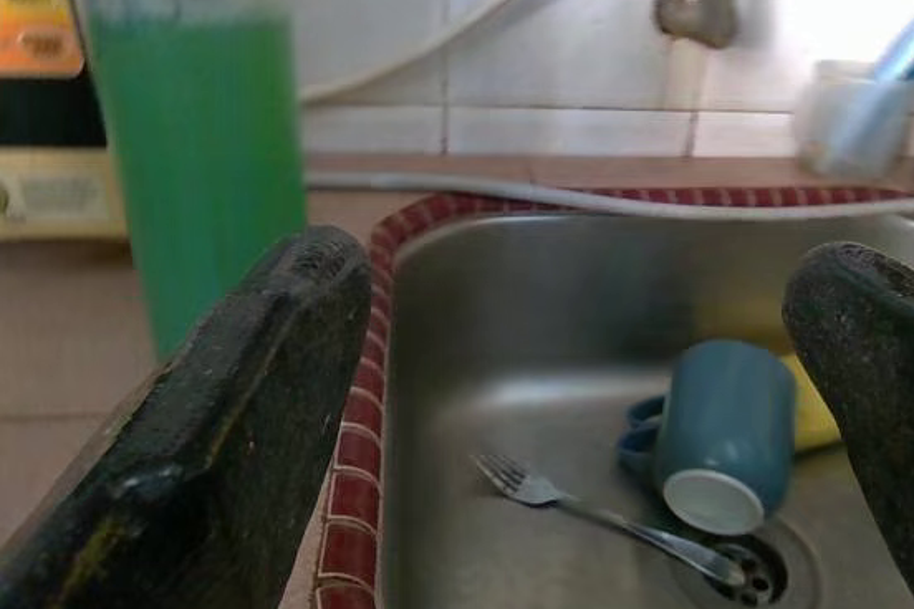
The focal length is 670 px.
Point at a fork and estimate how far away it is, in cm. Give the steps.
Pixel: (527, 489)
Edge pixels: (473, 461), (741, 583)
Size in pixels = √((741 − 473)² + (583 − 461)²) = 294 px
True size ≈ 16.5 cm
Distance from the camera = focal length × true size / size in pixels = 670 × 16.5 / 294 = 37.6 cm
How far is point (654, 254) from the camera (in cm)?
43.5
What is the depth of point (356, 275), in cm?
9.2
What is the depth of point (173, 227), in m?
0.205
